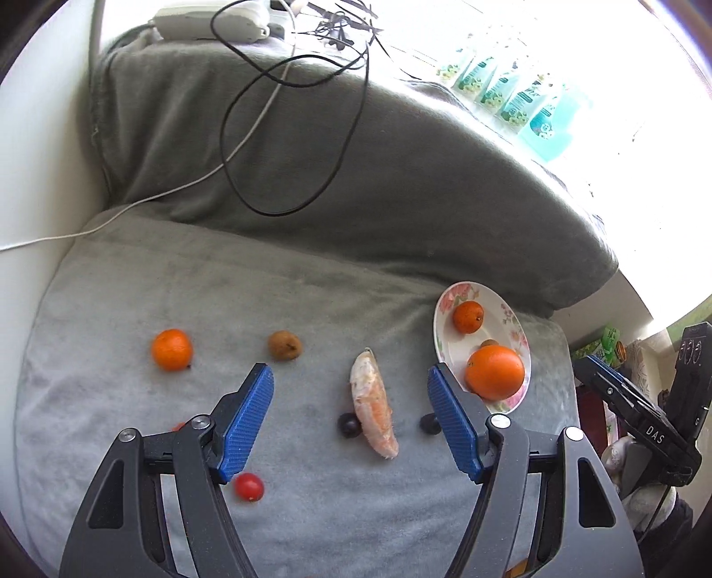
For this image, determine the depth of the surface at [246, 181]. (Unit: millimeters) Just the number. 267
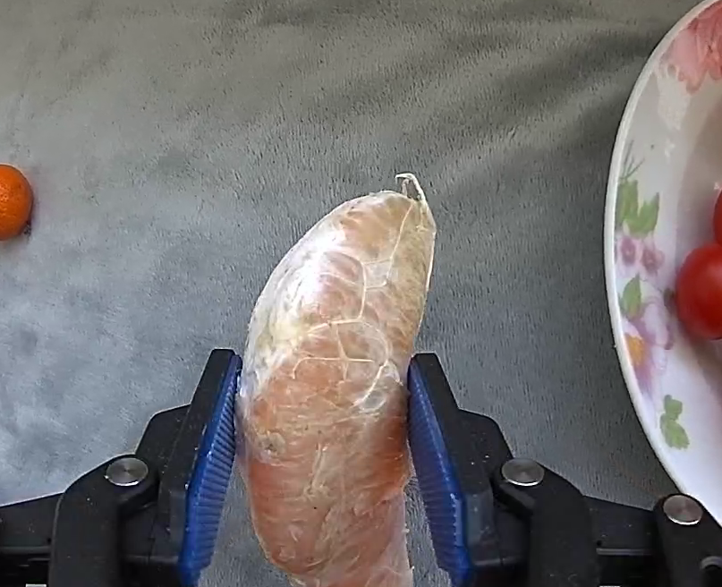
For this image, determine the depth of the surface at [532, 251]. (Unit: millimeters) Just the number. 168
